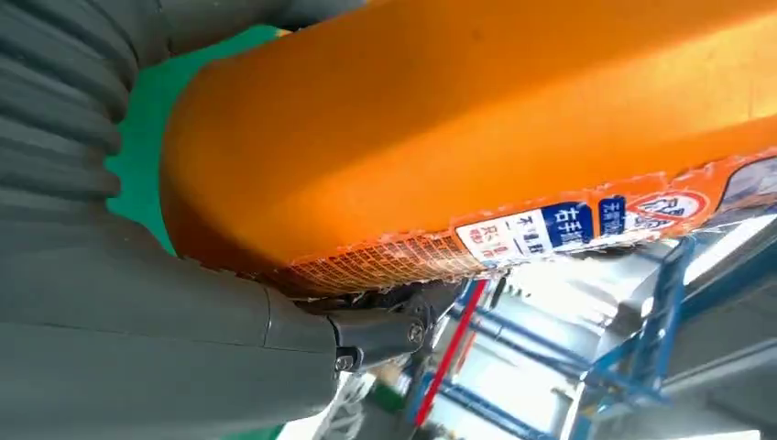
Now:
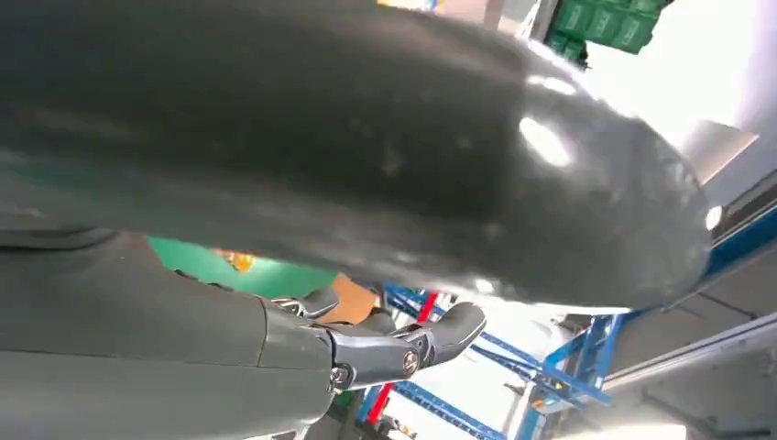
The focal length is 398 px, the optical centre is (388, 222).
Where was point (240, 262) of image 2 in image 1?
hidden
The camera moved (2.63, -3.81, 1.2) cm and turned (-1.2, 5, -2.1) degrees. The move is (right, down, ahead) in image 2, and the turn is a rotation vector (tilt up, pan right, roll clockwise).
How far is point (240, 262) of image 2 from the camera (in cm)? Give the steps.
Same point in image 1: hidden, so can't triangulate
Depth by eye: about 51.8 cm
